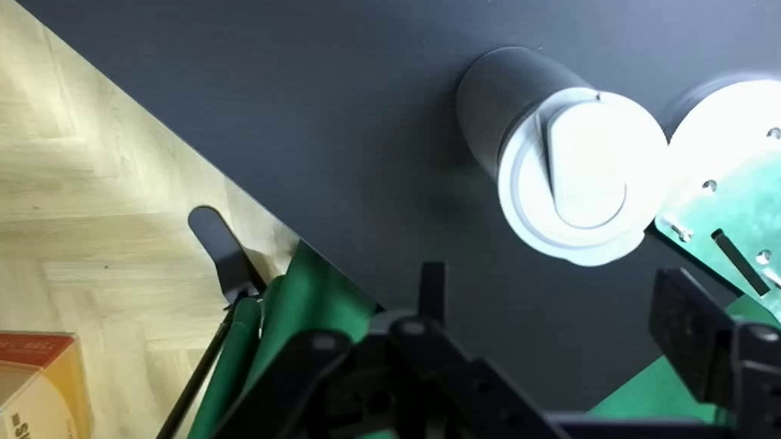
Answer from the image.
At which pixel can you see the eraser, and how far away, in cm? There isn't an eraser in this view.
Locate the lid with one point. (529, 201)
